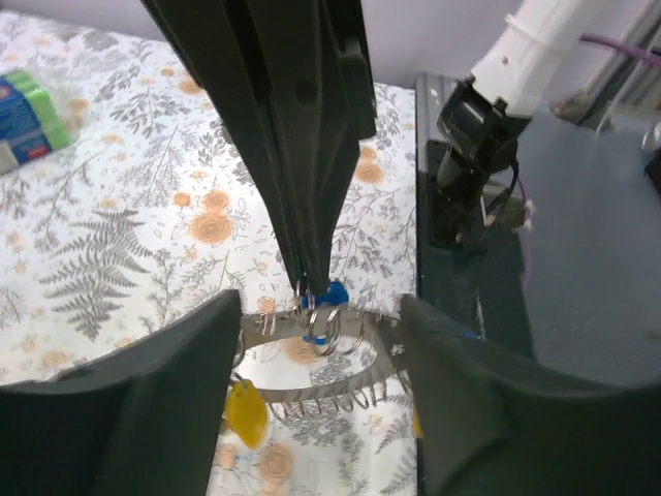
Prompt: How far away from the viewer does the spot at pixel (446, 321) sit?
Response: approx. 11.2 centimetres

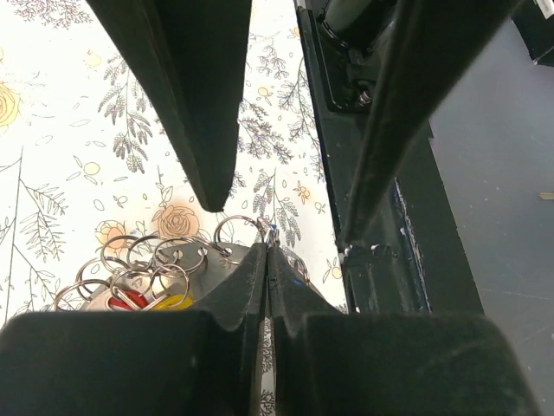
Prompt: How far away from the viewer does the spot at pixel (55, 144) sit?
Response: approx. 21.2 centimetres

